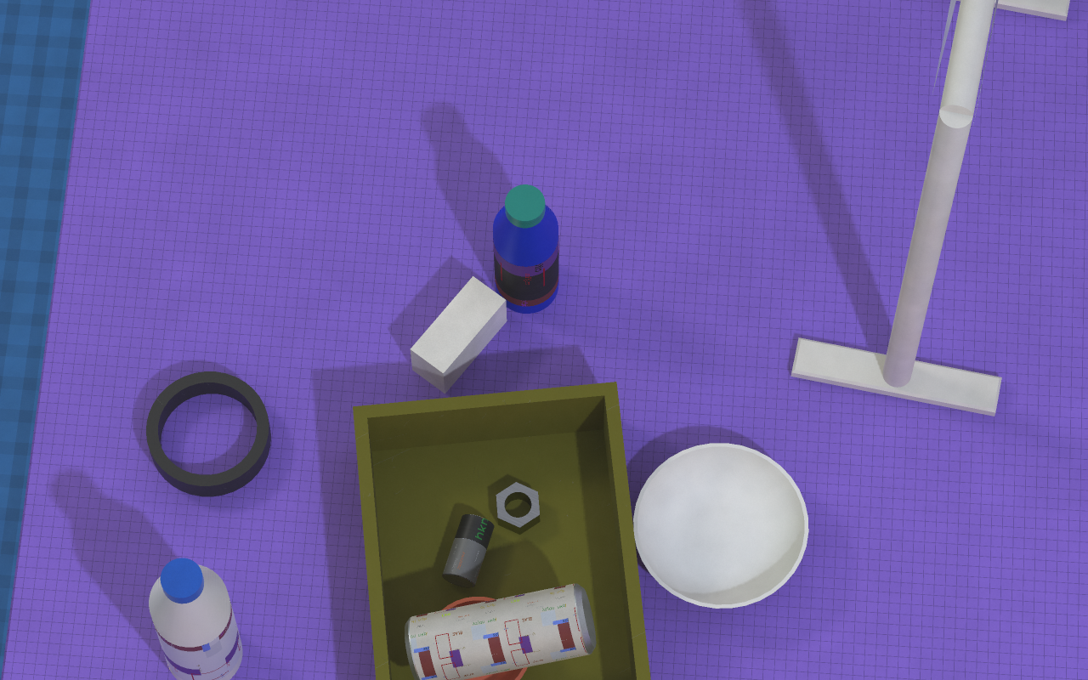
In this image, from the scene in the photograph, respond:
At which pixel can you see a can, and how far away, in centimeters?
[501,634], 265.8 centimeters

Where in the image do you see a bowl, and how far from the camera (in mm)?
[721, 525], 2787 mm

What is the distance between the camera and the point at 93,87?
2.935 m

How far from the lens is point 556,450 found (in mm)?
2813

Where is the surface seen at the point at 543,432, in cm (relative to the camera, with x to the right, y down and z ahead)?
(0.0, 7.1, 281.1)

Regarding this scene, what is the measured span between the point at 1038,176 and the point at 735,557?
1.327 ft

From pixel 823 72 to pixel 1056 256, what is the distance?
241mm

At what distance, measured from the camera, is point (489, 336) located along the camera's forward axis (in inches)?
111.79

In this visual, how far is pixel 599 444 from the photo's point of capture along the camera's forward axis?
2.814 metres

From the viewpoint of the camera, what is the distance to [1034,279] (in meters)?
2.868

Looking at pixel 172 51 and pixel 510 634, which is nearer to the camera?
pixel 510 634

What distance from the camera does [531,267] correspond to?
9.104 feet

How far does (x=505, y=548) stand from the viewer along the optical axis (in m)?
2.783

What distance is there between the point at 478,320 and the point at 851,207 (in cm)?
31.8

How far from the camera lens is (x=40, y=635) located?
276.1 centimetres

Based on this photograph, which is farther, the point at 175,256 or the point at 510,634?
the point at 175,256

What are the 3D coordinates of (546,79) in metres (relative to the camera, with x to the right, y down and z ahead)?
(0.002, -0.210, 2.936)

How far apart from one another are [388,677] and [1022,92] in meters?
0.717
